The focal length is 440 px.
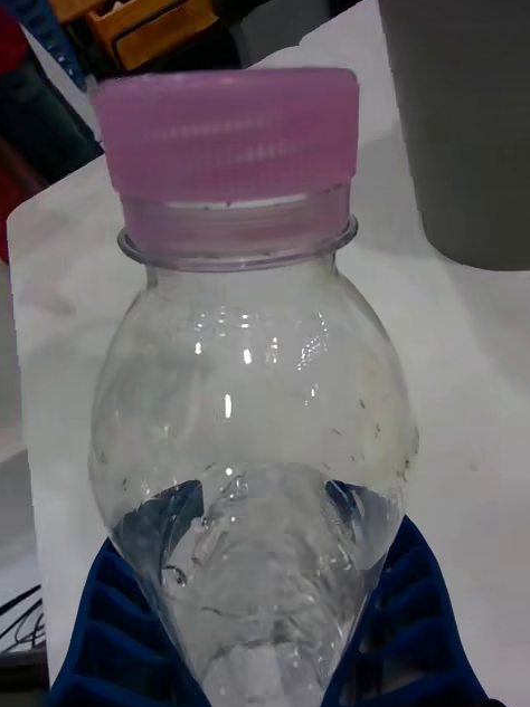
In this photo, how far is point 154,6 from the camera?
39.06 inches

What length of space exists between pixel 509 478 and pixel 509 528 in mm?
30

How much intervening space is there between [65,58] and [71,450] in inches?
12.11

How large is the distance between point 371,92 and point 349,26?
261 millimetres

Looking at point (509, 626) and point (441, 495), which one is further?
point (441, 495)

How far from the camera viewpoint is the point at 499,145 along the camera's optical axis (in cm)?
26.8

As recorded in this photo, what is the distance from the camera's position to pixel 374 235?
42.7 cm

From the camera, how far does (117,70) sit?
1.05 metres

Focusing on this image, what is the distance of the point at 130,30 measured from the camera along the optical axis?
1.00 m

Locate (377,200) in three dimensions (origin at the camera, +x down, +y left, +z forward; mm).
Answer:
(-158, -116, 455)

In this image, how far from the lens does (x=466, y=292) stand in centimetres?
35.5

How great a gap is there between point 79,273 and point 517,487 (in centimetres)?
52.4

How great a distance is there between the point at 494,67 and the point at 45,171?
1592mm

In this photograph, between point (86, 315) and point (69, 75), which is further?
point (86, 315)

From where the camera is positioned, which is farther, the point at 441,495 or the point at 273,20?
the point at 273,20

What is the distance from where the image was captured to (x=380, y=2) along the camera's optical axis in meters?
0.26

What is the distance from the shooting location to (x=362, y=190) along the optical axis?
0.47m

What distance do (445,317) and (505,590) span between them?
0.19m

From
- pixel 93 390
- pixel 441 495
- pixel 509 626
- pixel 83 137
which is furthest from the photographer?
pixel 83 137

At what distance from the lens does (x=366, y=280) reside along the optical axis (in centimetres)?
39.6

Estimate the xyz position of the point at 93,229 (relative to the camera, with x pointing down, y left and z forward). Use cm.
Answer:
(-17.6, 24.4, 62.1)

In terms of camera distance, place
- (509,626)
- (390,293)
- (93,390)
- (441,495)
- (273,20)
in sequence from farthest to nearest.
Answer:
(273,20), (93,390), (390,293), (441,495), (509,626)

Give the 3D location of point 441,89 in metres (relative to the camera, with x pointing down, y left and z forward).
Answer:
(-0.156, -0.104, 0.260)
